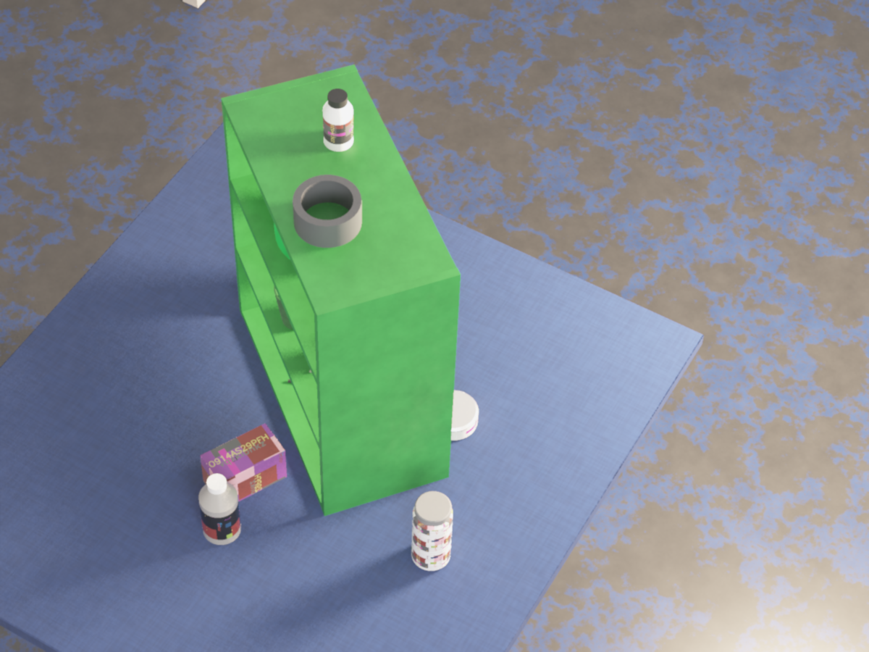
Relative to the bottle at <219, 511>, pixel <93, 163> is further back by 4.8 feet.
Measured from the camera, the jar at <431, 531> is 9.7 feet away.
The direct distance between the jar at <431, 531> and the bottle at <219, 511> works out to 1.1 feet.
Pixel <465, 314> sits 11.1 feet from the camera.
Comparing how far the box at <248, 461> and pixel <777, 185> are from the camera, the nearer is the box at <248, 461>.
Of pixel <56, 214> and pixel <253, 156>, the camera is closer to pixel <253, 156>.
